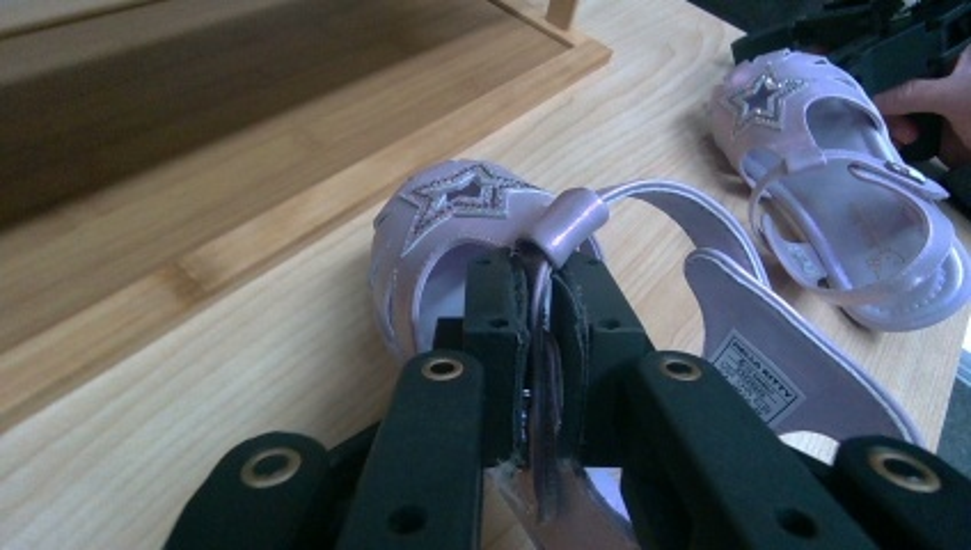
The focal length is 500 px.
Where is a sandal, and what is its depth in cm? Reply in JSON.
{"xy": [850, 223], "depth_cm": 25.3}
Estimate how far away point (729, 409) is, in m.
0.064
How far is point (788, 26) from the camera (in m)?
0.354
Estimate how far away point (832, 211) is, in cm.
25.9
